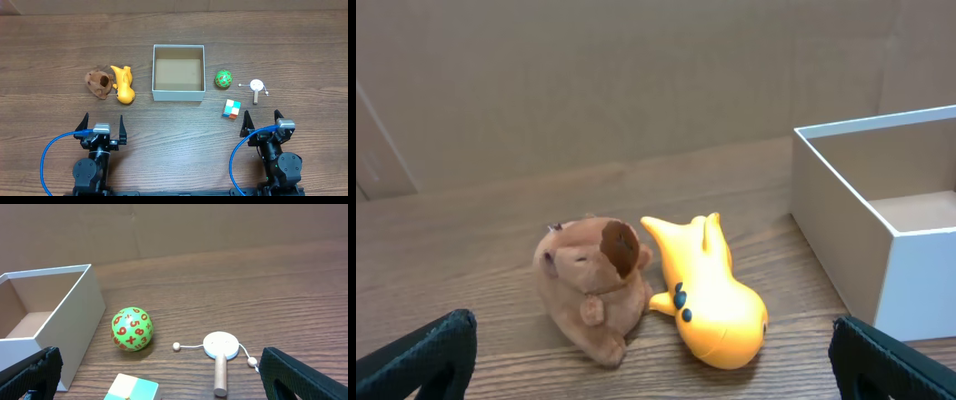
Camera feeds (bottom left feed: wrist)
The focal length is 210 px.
In my own camera frame, to point at the coloured cube at (x=131, y=389) I have to go down.
The lateral shift required before the jaws line up with the green numbered ball at (x=131, y=329) is 3.7 cm left.
The separation between the fingertips and the small wooden pellet drum at (x=221, y=353) measures 22.3 cm.
Seen from the wrist camera, the coloured cube at (x=131, y=389) is offset from the fingertips by 2.8 cm left.
